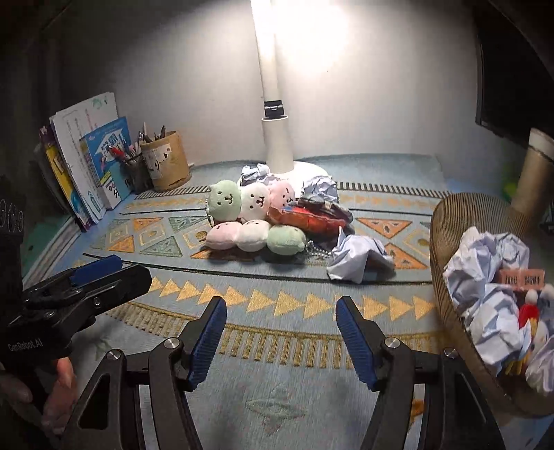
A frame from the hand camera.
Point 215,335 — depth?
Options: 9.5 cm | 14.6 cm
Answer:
9.5 cm
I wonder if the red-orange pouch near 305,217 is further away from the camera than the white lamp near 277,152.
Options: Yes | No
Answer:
No
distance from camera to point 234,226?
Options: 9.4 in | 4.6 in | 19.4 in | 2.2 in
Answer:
9.4 in
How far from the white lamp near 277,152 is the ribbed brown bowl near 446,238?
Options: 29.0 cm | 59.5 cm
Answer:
29.0 cm
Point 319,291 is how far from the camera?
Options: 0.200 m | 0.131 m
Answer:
0.200 m
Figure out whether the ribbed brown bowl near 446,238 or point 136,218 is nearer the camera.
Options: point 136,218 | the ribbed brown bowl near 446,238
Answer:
the ribbed brown bowl near 446,238
